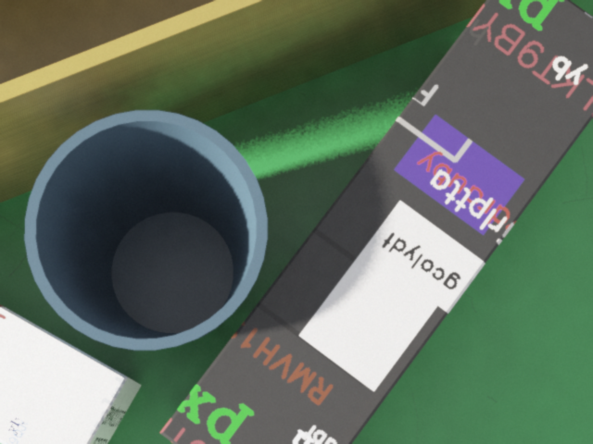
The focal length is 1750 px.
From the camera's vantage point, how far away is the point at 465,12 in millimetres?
576

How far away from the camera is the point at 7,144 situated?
507 mm

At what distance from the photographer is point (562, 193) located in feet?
1.90

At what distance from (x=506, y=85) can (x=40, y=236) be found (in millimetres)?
136

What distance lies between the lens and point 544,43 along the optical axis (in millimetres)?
493

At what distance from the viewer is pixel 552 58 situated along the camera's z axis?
1.616ft

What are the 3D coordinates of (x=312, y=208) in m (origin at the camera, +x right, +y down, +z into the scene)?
(0.005, -0.004, 0.578)

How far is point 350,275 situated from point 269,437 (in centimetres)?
5.0

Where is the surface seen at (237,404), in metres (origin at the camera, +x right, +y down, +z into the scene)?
(-0.016, 0.050, 0.479)

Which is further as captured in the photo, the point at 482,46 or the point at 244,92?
the point at 244,92

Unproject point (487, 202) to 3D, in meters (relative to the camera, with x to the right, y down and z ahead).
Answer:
(0.053, -0.006, 0.487)

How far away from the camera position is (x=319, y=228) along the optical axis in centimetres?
48.6

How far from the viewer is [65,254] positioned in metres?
0.50

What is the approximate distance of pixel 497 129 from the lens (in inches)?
19.28

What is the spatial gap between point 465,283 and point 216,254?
4.50 inches

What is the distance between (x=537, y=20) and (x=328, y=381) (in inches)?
4.64

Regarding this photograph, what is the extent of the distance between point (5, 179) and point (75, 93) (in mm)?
77

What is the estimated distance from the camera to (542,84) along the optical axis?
492 mm

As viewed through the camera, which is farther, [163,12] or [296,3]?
[163,12]

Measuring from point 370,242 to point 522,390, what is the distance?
11.1 cm
